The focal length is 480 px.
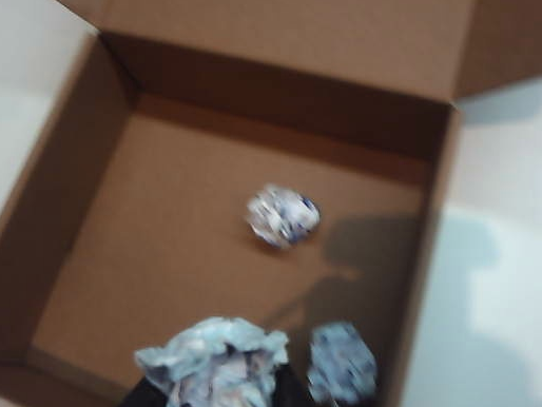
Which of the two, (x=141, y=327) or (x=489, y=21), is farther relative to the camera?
(x=141, y=327)

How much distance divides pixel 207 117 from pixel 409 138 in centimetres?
12.8

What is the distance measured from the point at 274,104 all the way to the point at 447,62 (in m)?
0.097

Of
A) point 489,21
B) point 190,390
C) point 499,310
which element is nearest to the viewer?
point 190,390

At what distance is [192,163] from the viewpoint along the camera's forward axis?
0.992 ft

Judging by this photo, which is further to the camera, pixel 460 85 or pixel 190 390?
pixel 460 85

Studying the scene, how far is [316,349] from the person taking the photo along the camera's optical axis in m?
0.231

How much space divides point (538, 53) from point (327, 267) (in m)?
0.144

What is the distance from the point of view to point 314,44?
24.3 cm

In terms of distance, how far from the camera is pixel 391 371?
20.0 centimetres

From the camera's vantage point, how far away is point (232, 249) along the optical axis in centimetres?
28.1

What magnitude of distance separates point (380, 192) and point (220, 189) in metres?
0.095

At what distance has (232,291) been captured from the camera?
274mm

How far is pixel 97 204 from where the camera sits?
305 mm

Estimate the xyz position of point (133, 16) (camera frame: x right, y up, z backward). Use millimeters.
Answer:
(-77, 105, -268)

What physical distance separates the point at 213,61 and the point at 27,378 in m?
0.197

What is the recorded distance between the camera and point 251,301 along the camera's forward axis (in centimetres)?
27.0

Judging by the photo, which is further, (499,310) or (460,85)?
(499,310)

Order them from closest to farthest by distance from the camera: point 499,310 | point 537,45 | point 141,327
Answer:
point 537,45
point 499,310
point 141,327

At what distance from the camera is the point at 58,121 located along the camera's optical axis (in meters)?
0.261

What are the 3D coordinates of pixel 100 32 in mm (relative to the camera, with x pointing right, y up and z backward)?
(-97, 98, -272)

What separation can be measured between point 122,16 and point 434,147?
0.188 meters

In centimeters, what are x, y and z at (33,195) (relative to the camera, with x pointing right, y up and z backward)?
(-12.7, 0.4, -25.7)
